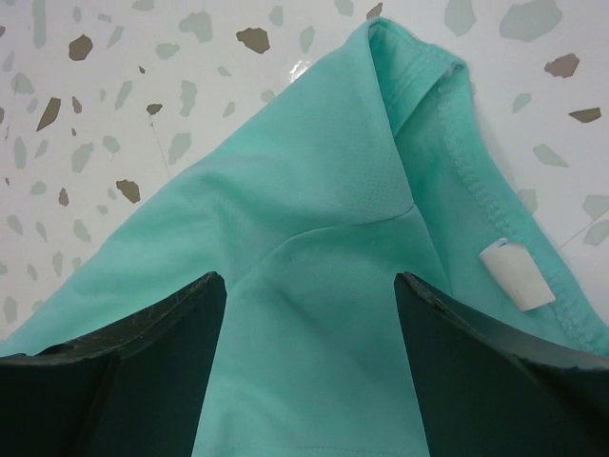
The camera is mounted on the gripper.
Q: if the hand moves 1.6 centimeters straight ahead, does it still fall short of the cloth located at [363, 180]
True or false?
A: true
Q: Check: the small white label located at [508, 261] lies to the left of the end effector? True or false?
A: false
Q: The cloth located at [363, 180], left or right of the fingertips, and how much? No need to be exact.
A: The lateral move that lines the hand up with the cloth located at [363, 180] is 0.02 meters to the right.
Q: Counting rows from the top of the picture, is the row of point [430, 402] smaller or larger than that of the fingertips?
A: The row number is larger for point [430, 402].
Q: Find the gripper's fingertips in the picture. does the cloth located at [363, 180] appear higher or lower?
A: The cloth located at [363, 180] is higher in the picture.
